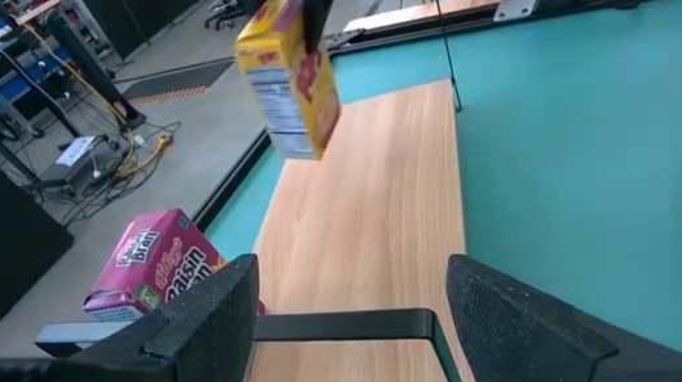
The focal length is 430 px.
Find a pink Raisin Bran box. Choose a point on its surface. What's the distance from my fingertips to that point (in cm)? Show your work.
Where the fingertips would meet: pixel (355, 273), depth: about 11.0 cm
Pink Raisin Bran box: pixel (167, 257), depth: about 25.9 cm
Forward = object depth - fingertip depth = 25.9 - 11.0 = 14.9 cm
Right of the fingertips: about -10.0 cm
Down from the fingertips: about 1.7 cm
Distance = sqrt(forward^2 + right^2 + down^2) = sqrt(14.9^2 + (-10.0)^2 + 1.7^2) = 18.0 cm
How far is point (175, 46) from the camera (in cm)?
501.8
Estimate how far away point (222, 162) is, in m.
2.56
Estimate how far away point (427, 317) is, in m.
0.14
